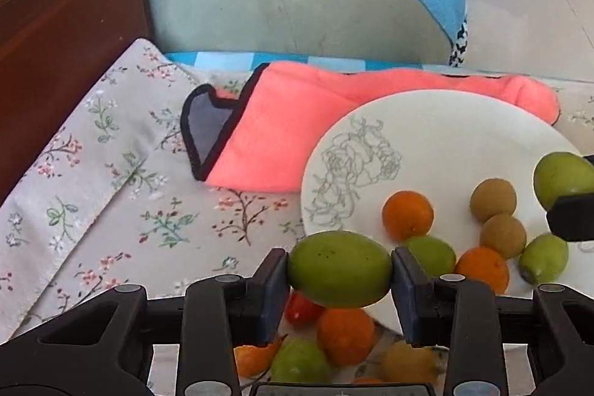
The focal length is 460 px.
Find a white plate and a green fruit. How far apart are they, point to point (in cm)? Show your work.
White plate: pixel (436, 143), depth ≈ 32.6 cm
Green fruit: pixel (337, 268), depth ≈ 13.4 cm
Difference in the image plane ≈ 7.9 cm
Depth difference = 32.6 - 13.4 = 19.2 cm
Distance = √(difference in the image plane² + depth difference²) = √(7.9² + 19.2²) = 20.8 cm
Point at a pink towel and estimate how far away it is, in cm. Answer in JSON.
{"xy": [256, 141], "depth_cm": 30.8}
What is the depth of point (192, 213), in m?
0.290
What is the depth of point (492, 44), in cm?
116.2
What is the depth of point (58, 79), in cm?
29.6
